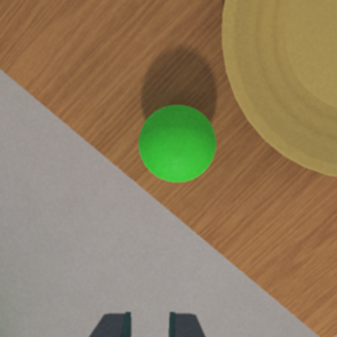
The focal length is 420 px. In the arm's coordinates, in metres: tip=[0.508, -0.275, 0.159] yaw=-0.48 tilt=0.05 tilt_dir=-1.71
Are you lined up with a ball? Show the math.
Ball: pixel (177, 143)
Where the gripper would land: (165, 135)
Gap right in the picture ≈ 0.008 m
Gap up in the picture ≈ -0.005 m
Picture right, in the arm's axes = (cos(yaw), sin(yaw)) = (cos(-0.48), sin(-0.48)) = (0.887, -0.462)
Picture up, in the arm's axes = (-sin(yaw), cos(yaw)) = (0.462, 0.887)
Move = gap right * picture right + gap up * picture up = 0.008 * (0.887, -0.462) + (-0.005) * (0.462, 0.887) = (0.005, -0.008) m
Goal = tip + move = (0.508, -0.275) + (0.005, -0.008) = (0.513, -0.283) m
Length of the move = sqrt(0.005^2 + (-0.008)^2) = 0.009 m
Lined up (within 0.02 m)? 0.009 < 0.02, so yes
